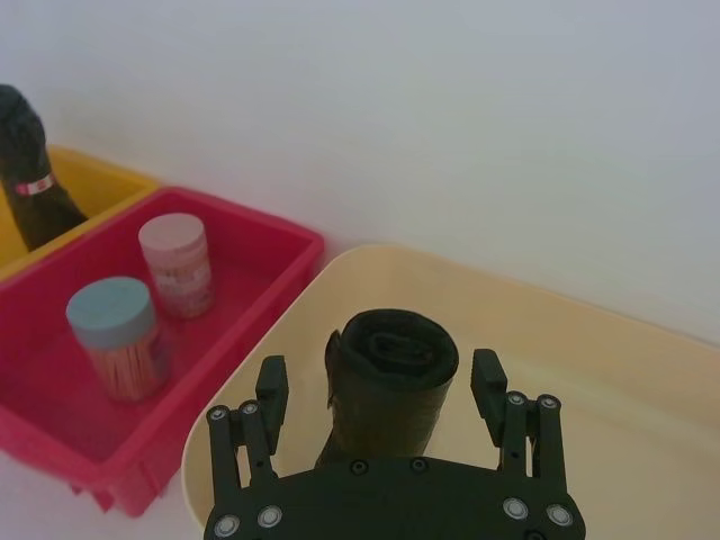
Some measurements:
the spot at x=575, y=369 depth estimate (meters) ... 0.351
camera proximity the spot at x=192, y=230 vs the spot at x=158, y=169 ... spot at x=192, y=230
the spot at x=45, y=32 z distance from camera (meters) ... 0.393
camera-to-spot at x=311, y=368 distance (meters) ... 0.347
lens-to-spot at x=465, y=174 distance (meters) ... 0.312
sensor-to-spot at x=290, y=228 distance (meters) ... 0.385
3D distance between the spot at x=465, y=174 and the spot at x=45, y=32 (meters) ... 0.394
